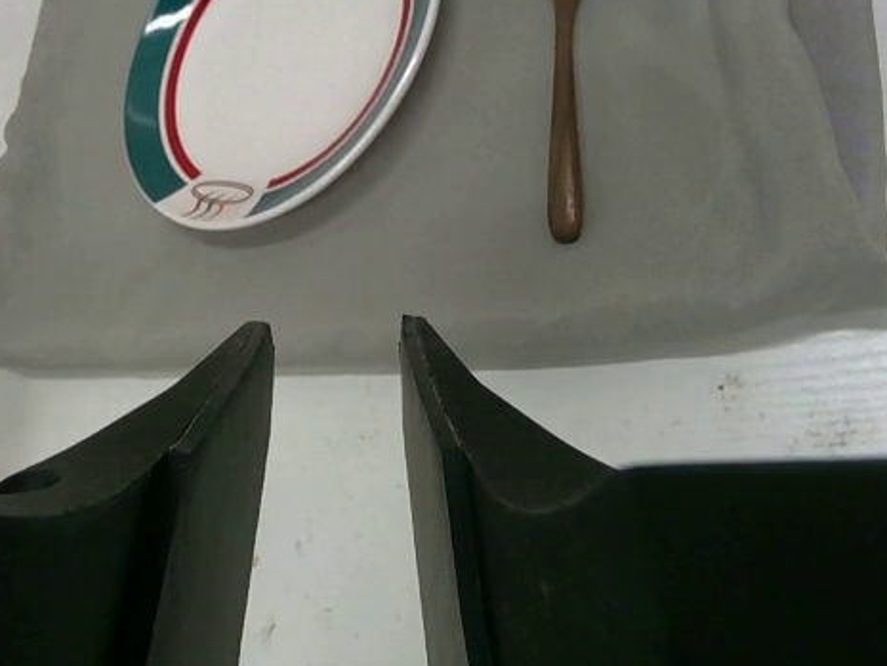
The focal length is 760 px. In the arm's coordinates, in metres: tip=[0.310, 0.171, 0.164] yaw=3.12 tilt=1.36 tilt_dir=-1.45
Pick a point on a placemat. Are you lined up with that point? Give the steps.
Placemat: at (725, 56)
Where the gripper would land if it went straight down: (571, 433)
Offset right in the picture ≈ 0.072 m
Offset up in the picture ≈ 0.108 m
Picture right, in the arm's axes = (cos(yaw), sin(yaw)) = (cos(3.12), sin(3.12)) = (-1.000, 0.022)
Picture up, in the arm's axes = (-sin(yaw), cos(yaw)) = (-0.022, -1.000)
Move = offset right × picture right + offset up × picture up = 0.072 × (-1.000, 0.022) + 0.108 × (-0.022, -1.000) = (-0.074, -0.106) m
New position = tip + move = (0.310, 0.171) + (-0.074, -0.106) = (0.236, 0.065) m
Length of the move = √((-0.074)² + (-0.106)²) = 0.129 m
Lined up (within 0.02 m)? 0.129 ≥ 0.02, so no
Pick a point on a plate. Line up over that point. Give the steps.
Plate: at (285, 41)
Where the gripper would land if it went straight down: (571, 433)
Offset right in the picture ≈ -0.116 m
Offset up in the picture ≈ 0.207 m
Picture right, in the arm's axes = (cos(yaw), sin(yaw)) = (cos(3.12), sin(3.12)) = (-1.000, 0.022)
Picture up, in the arm's axes = (-sin(yaw), cos(yaw)) = (-0.022, -1.000)
Move = offset right × picture right + offset up × picture up = -0.116 × (-1.000, 0.022) + 0.207 × (-0.022, -1.000) = (0.111, -0.210) m
New position = tip + move = (0.310, 0.171) + (0.111, -0.210) = (0.421, -0.039) m
Length of the move = √(0.111² + (-0.210)²) = 0.238 m
Lined up before the move (within 0.02 m)? 0.238 ≥ 0.02, so no
